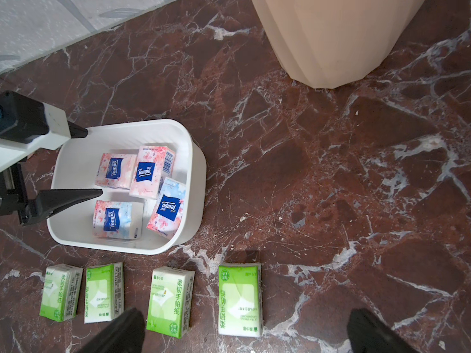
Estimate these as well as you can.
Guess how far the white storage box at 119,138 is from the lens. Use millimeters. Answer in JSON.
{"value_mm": 346}
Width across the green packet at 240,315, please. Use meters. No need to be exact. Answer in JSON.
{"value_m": 0.05}
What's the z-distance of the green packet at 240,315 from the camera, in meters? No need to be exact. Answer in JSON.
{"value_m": 0.25}
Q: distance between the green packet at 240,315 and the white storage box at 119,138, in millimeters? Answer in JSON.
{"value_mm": 307}
